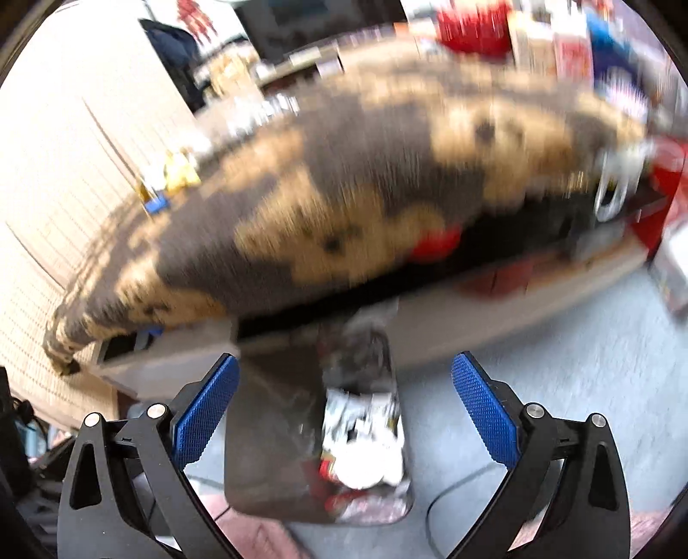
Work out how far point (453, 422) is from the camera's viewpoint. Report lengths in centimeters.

37.0 cm

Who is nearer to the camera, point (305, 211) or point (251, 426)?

point (305, 211)

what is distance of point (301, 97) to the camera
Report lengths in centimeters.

39.2 cm

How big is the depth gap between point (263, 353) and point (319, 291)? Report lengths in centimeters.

6.6 cm

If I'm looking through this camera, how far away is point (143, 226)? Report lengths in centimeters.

27.2 cm

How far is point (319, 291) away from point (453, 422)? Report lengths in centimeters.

33.6 cm

